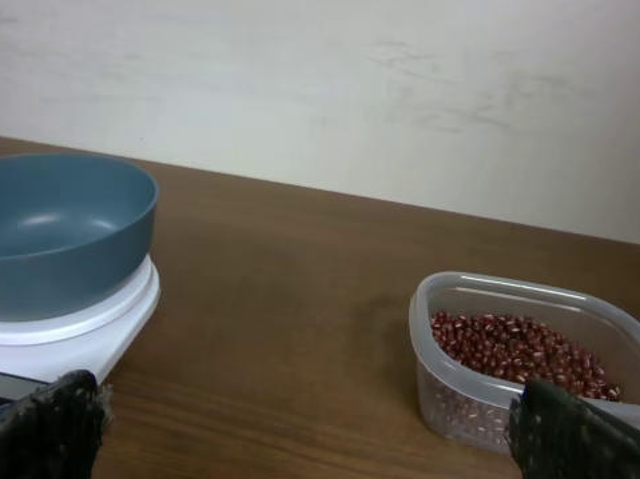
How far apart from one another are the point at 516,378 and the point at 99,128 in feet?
2.092

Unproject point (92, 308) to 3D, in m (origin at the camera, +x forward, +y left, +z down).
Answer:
(0.301, 0.159, 0.049)

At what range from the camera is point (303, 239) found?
0.503 meters

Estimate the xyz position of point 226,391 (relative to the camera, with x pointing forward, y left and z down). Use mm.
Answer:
(302, 65, 106)

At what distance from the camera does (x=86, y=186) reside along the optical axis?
14.80 inches

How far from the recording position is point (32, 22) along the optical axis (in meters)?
0.584

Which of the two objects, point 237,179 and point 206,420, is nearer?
point 206,420

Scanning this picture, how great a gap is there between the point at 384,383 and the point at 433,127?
0.366 meters

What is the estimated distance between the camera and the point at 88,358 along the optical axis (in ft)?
0.934

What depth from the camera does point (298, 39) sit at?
544 millimetres

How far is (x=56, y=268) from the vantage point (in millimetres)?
253

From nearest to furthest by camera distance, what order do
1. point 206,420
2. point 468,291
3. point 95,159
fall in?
point 206,420 < point 468,291 < point 95,159

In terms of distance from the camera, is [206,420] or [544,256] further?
[544,256]

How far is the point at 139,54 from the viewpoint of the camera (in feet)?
1.911

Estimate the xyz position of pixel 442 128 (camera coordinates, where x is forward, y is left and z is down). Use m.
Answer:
(0.568, -0.161, -0.145)

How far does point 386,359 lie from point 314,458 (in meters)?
0.107

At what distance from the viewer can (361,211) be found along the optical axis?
0.588m

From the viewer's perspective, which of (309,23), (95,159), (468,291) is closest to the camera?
(468,291)

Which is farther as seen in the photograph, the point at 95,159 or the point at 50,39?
the point at 50,39

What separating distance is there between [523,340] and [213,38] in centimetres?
50.4

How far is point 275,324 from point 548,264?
1.136 ft

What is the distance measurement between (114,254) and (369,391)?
0.202 m

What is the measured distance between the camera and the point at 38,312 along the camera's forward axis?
0.273 m
